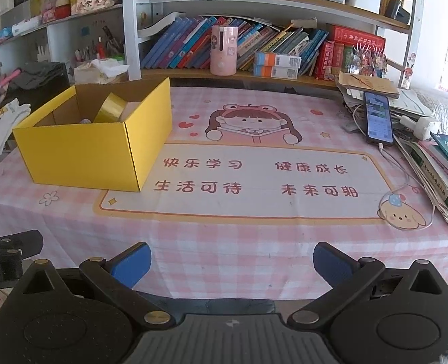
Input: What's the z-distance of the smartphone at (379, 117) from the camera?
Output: 20.6 in.
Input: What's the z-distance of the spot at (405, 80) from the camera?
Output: 25.7 in.
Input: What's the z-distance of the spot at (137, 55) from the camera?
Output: 28.5 in.
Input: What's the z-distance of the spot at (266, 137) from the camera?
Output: 20.3 in.
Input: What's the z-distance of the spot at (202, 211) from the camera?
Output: 13.7 in.
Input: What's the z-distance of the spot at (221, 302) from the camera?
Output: 15.6 in.
